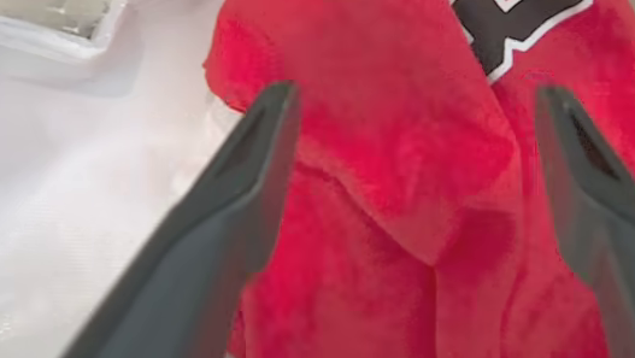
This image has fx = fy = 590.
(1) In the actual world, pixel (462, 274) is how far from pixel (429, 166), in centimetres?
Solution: 3.0
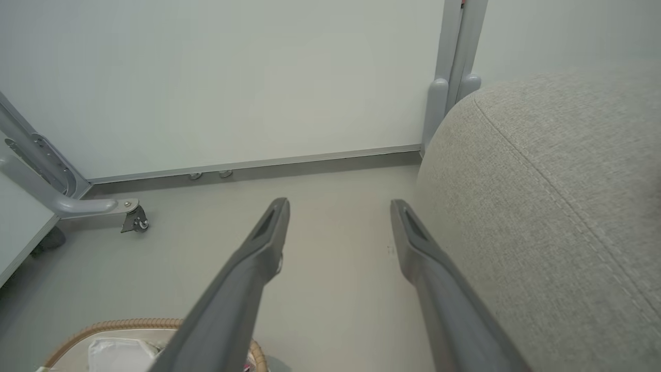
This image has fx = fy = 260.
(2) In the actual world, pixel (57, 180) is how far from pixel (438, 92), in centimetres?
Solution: 94.0
